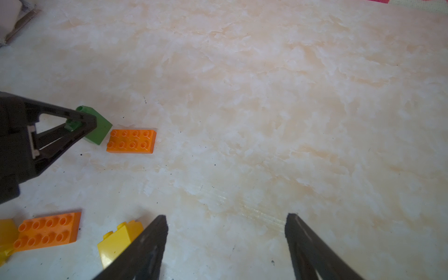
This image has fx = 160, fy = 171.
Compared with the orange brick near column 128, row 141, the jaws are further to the right in the image.
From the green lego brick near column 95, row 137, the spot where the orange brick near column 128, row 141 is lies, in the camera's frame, 1 inch to the right, 0 inches down and 1 inch forward.
